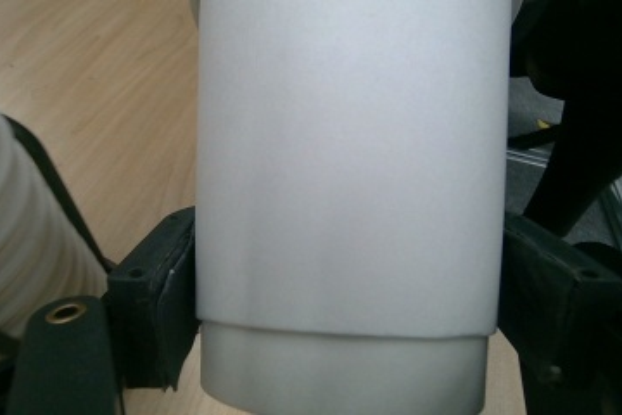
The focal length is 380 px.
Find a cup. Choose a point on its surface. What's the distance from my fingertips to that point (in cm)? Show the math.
Where the fingertips would meet: pixel (334, 229), depth ≈ 11.2 cm
Cup: pixel (349, 173), depth ≈ 6.4 cm
Ahead = object depth − fingertip depth = 6.4 − 11.2 = -4.8 cm
Right of the fingertips ≈ -0.2 cm
Down from the fingertips ≈ -1.2 cm
Distance = √(ahead² + right² + down²) = √((-4.8)² + (-0.2)² + (-1.2)²) = 5.0 cm
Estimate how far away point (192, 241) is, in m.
0.083
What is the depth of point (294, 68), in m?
0.065
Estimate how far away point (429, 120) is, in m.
0.064
